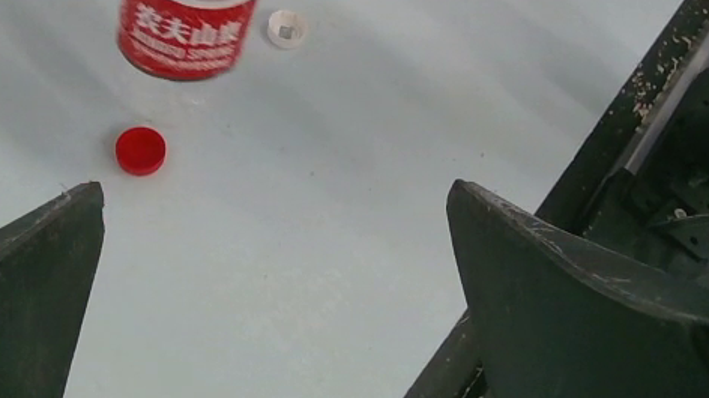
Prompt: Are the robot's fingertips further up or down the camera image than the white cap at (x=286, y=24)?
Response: down

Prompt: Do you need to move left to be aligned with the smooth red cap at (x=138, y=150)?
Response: yes

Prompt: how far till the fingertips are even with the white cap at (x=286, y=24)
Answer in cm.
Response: 27.7 cm

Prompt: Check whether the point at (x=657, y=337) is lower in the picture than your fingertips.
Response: yes

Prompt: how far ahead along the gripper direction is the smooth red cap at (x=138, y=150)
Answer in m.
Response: 0.151 m

